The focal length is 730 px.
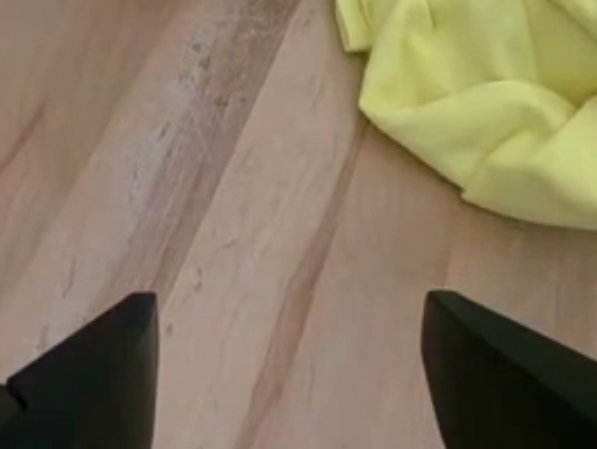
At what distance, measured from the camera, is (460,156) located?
0.296 meters

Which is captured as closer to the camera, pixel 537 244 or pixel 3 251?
pixel 3 251

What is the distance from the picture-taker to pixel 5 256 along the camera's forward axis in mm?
232

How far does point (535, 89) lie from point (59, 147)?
18.0cm

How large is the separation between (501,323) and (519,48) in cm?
21.1

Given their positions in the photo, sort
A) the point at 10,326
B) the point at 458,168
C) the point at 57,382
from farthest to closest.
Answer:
the point at 458,168, the point at 10,326, the point at 57,382

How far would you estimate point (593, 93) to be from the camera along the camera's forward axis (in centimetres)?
28.7

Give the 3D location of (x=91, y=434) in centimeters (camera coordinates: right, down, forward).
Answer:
(-2.0, 2.0, 7.0)

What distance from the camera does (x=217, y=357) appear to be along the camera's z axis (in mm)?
243

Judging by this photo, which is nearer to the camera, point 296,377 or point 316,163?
point 296,377

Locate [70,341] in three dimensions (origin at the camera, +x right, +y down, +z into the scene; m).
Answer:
(-0.027, 0.014, 0.085)

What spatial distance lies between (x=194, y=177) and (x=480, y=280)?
118mm

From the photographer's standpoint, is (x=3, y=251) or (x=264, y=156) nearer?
(x=3, y=251)

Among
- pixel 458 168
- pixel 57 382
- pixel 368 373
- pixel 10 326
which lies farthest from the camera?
pixel 458 168

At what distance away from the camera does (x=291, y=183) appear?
284 millimetres

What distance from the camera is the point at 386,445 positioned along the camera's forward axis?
25.1 cm

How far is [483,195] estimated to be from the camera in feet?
0.977

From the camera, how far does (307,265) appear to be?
0.271 meters

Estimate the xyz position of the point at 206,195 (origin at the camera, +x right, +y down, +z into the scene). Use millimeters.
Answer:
(-35, -11, 269)

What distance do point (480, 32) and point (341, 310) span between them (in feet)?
0.395

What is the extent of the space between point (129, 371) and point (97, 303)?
6.33 inches

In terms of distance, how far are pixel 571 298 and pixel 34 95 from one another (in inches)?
8.83

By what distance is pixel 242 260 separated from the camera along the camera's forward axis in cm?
26.2
